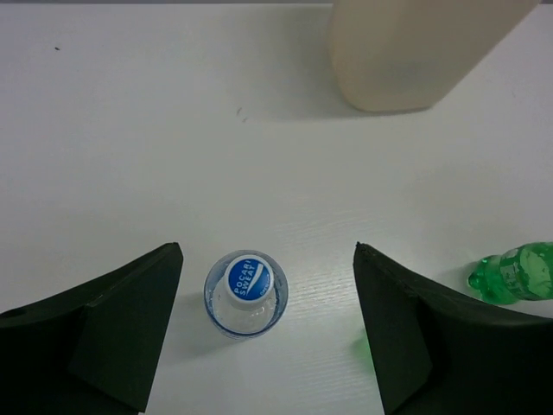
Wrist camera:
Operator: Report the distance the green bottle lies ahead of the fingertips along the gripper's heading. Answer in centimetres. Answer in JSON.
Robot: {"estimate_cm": 9}
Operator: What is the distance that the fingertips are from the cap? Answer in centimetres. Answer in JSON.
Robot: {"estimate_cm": 4}
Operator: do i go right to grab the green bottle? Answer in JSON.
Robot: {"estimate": true}
